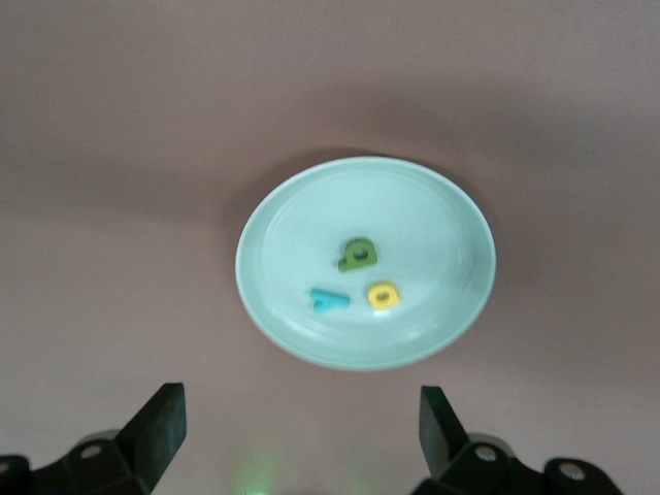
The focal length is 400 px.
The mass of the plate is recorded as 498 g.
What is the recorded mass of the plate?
498 g

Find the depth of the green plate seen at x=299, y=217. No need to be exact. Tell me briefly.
Its depth is about 299 millimeters.

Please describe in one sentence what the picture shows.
The picture shows a pale green plate holding three small letter-shaped pieces in green, blue and yellow, on a plain surface with two black gripper fingers at the lower edge.

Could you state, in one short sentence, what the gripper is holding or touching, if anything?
The gripper is not holding or touching anything.

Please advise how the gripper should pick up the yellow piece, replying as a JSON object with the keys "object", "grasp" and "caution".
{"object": "yellow piece", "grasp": "Lower the open fingers around the piece and close them gently on its opposite outer edges.", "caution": "Avoid pressing down on the surface beneath it or disturbing the neighbouring pieces."}

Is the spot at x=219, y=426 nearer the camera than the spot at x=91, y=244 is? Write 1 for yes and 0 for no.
0

